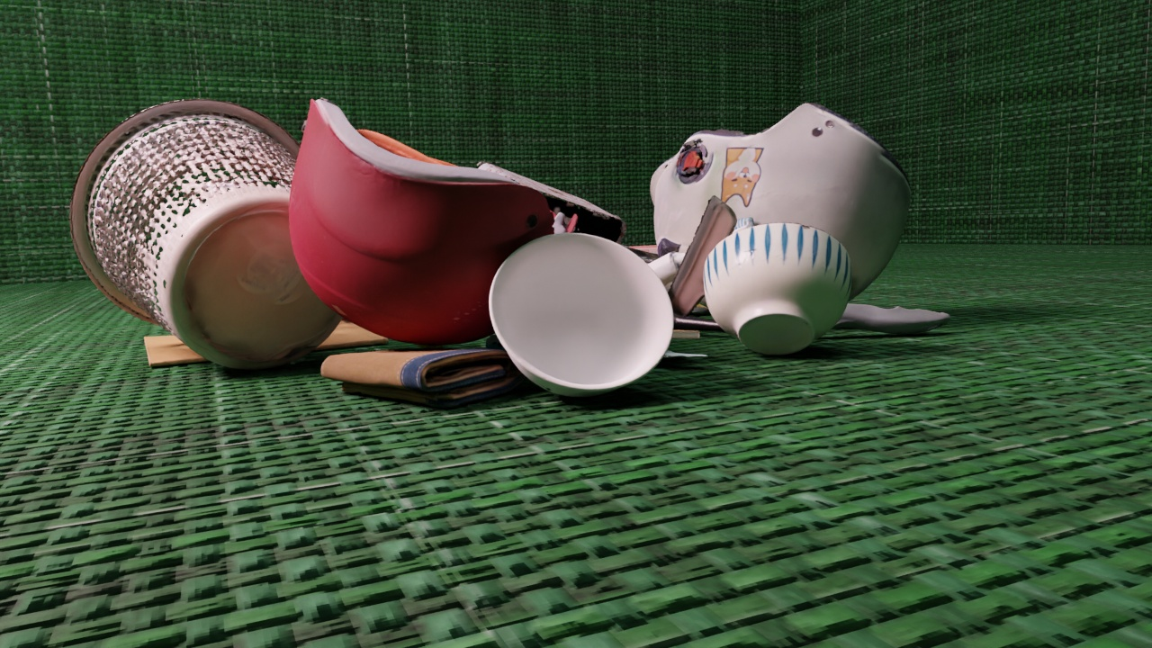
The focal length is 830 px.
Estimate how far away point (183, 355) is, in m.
0.820
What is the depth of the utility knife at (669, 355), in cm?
66.4
